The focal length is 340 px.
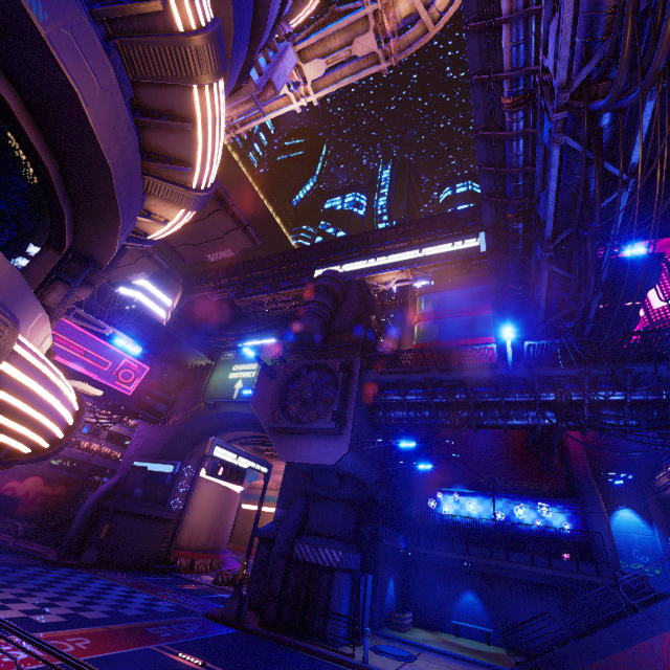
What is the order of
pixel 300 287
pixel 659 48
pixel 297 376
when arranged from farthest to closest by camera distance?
pixel 300 287
pixel 297 376
pixel 659 48

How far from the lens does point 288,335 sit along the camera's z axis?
31.8 m

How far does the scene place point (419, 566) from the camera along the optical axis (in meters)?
24.5

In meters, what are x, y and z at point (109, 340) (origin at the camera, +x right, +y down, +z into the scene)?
(-17.48, 0.45, 25.95)

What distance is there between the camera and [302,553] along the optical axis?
1789cm

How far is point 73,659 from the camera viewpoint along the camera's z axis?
19.7ft

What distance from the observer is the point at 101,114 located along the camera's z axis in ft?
12.1

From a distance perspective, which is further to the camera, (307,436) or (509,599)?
(509,599)

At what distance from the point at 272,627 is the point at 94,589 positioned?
994 cm

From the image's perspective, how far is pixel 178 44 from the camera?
419 centimetres

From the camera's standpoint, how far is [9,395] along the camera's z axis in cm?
259

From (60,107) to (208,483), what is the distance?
37.6 meters

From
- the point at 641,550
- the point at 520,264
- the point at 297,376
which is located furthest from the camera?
the point at 641,550

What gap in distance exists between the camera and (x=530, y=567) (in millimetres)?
22000

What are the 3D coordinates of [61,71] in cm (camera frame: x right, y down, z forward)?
(-260, -250, 318)

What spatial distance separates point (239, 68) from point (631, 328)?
27.1 m

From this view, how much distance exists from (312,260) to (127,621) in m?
52.1

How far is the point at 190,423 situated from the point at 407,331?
42.2 metres

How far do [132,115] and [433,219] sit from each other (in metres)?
50.2

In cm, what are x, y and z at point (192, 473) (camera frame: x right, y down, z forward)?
(-1374, 1334, 3222)

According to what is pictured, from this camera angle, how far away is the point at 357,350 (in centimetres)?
2678

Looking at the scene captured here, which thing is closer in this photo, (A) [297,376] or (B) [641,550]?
(A) [297,376]

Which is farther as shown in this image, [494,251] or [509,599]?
[509,599]
